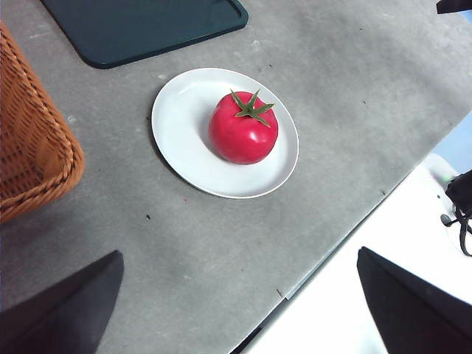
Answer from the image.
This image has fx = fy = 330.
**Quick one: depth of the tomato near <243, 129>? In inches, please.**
14.5 inches.

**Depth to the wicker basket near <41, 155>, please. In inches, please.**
12.1 inches.

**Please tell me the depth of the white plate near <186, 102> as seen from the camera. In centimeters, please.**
42.2 centimeters.

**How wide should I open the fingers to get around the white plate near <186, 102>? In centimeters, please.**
18.7 centimeters.

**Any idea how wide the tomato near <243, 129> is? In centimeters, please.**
8.0 centimeters.

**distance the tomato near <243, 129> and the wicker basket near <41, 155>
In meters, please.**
0.197 meters.

